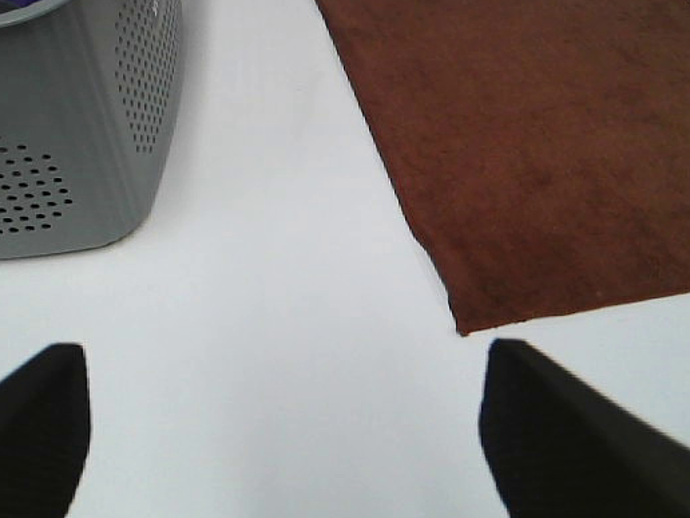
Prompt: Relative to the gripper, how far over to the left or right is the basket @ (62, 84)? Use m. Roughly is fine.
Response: Left: 0.12 m.

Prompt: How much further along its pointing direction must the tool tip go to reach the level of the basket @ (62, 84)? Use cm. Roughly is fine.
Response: 26 cm.

